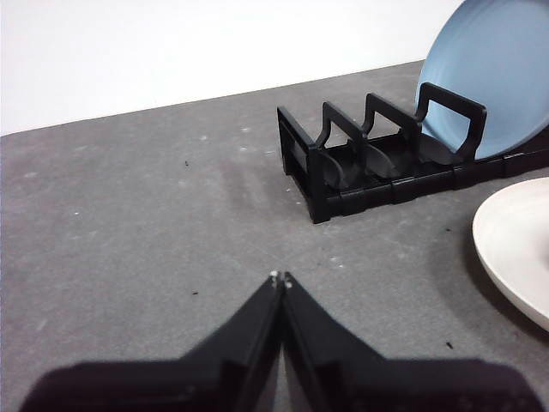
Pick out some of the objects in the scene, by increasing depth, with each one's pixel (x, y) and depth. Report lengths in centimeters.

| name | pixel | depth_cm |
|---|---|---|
| white plate | [510, 228] | 31.6 |
| black dish rack | [342, 172] | 38.6 |
| light blue plate | [494, 54] | 41.5 |

